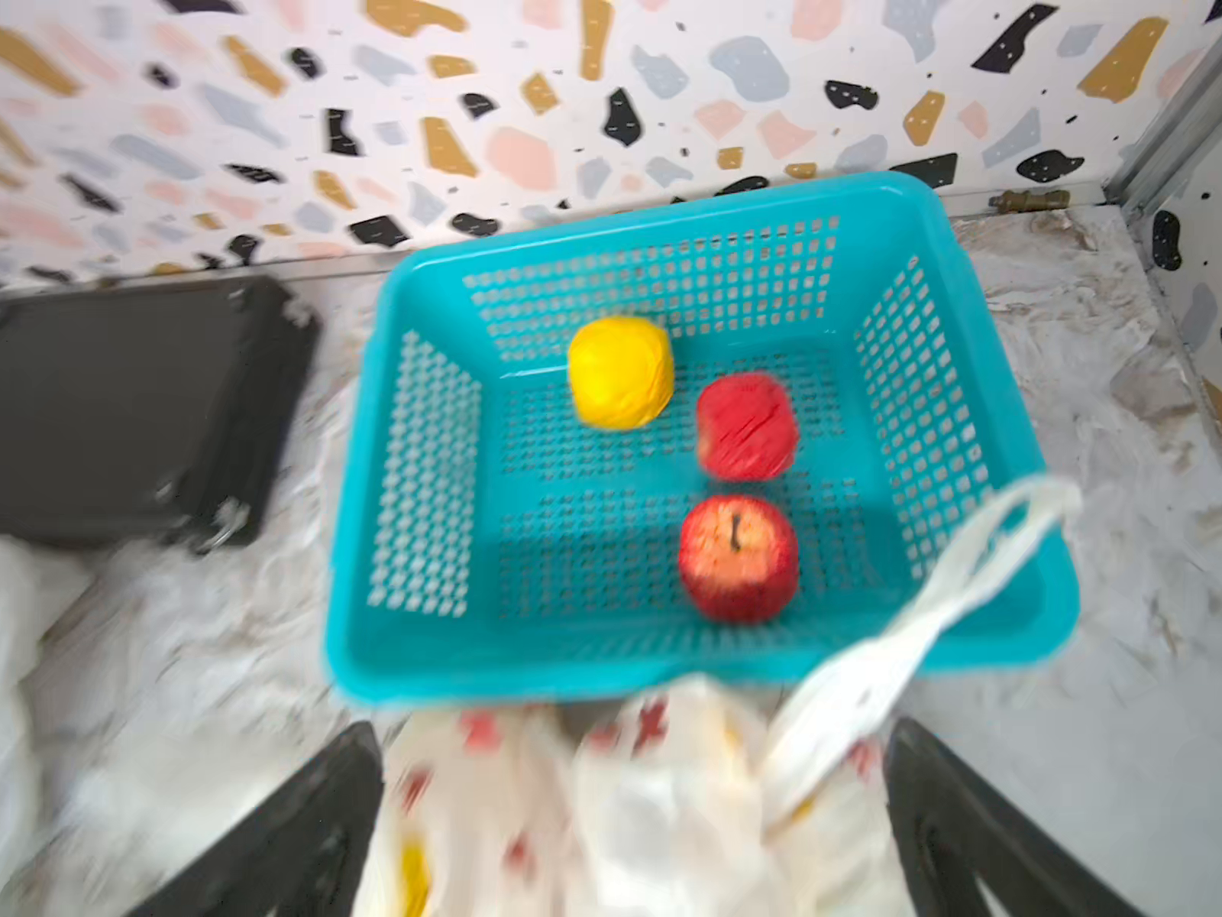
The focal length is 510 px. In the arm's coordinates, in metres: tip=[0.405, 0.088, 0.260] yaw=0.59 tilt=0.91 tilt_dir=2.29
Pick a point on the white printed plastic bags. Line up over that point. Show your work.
White printed plastic bags: pixel (628, 802)
Spot straight below the gripper: (684, 730)
Offset right in the picture ≈ -0.020 m
Offset up in the picture ≈ -0.021 m
Picture right, in the arm's axes = (cos(yaw), sin(yaw)) = (cos(0.59), sin(0.59)) = (0.831, 0.556)
Picture up, in the arm's axes = (-sin(yaw), cos(yaw)) = (-0.556, 0.831)
Move = offset right × picture right + offset up × picture up = -0.020 × (0.831, 0.556) + (-0.021) × (-0.556, 0.831) = (-0.005, -0.029) m
Target = tip + move = (0.405, 0.088) + (-0.005, -0.029) = (0.400, 0.059) m
Distance to move = √((-0.005)² + (-0.029)²) = 0.029 m
Already lined up (within 0.02 m)? 0.029 ≥ 0.02, so no
